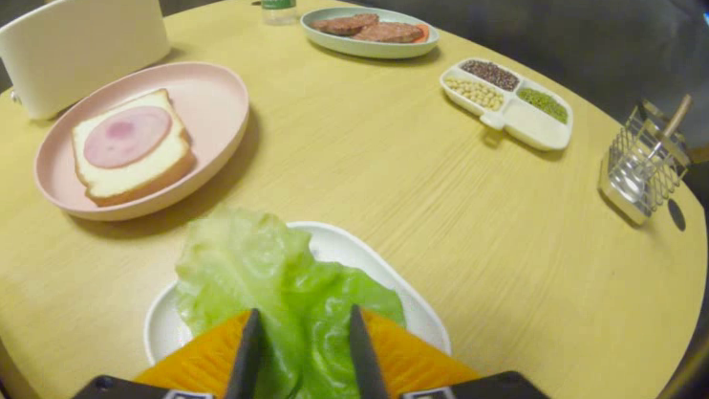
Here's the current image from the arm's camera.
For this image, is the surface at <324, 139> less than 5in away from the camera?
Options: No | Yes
No
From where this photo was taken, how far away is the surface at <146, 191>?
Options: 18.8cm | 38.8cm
18.8cm
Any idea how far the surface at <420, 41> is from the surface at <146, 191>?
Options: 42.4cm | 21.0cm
42.4cm
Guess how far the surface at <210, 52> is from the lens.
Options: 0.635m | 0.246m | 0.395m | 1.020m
0.395m
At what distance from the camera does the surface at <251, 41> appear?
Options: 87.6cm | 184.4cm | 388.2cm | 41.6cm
41.6cm
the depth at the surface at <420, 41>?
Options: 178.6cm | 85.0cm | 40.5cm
40.5cm
